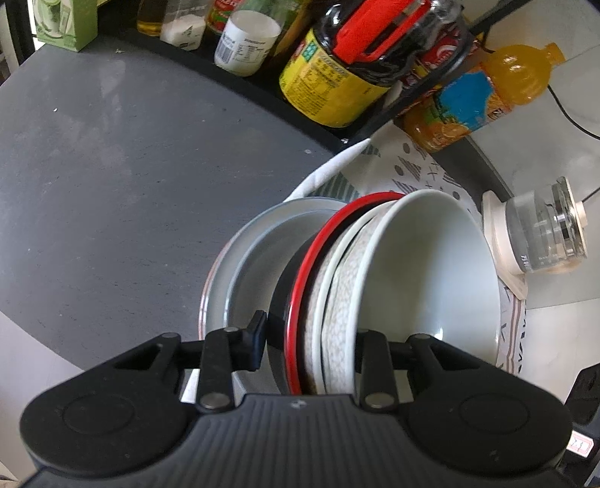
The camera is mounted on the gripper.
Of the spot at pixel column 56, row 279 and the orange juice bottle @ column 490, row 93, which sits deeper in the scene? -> the orange juice bottle @ column 490, row 93
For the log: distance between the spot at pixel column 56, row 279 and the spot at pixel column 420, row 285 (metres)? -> 0.291 metres
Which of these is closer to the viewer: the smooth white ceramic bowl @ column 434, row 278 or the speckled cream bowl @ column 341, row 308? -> the speckled cream bowl
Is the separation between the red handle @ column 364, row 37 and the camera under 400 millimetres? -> yes
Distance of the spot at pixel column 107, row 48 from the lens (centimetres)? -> 21.2 centimetres
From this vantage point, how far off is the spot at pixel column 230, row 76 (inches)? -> 10.1 inches
